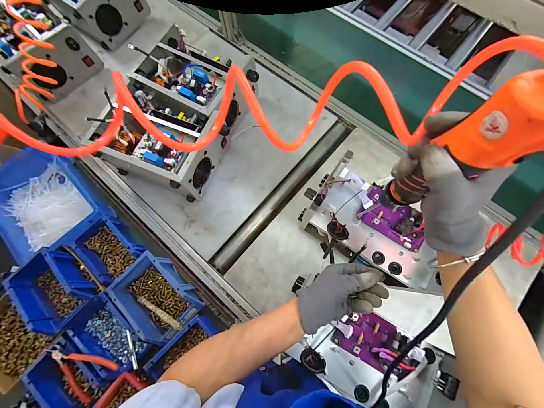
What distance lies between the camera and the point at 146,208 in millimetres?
665

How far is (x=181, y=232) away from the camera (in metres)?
0.644

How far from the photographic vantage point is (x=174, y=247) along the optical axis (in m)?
0.636

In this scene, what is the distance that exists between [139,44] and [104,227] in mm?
720

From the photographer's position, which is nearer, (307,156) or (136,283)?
(136,283)

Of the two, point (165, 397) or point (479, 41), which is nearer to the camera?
point (165, 397)

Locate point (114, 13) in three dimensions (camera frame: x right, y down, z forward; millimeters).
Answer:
(-528, -638, 766)

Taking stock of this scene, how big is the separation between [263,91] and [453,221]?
2.250 ft

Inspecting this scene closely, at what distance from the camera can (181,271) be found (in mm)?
600

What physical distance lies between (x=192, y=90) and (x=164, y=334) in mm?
602

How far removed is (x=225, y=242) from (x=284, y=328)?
0.358 metres

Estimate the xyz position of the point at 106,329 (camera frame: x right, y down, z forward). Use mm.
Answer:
(-381, 290, 527)

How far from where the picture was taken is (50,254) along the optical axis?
1.638 feet

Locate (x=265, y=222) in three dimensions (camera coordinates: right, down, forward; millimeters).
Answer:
(-19, 53, 667)

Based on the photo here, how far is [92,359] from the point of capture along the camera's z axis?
0.457 metres

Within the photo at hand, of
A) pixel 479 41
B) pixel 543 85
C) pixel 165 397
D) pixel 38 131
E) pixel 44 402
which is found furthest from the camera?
pixel 479 41

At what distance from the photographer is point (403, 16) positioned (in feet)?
4.562

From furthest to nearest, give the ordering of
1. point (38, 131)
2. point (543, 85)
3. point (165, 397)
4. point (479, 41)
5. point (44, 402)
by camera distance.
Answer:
point (479, 41) → point (38, 131) → point (44, 402) → point (165, 397) → point (543, 85)

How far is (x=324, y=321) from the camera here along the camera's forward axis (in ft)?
1.105

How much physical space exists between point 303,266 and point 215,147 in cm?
41.2

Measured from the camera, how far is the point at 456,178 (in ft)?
0.644

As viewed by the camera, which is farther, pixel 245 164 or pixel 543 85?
pixel 245 164

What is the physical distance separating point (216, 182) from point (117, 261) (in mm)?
318
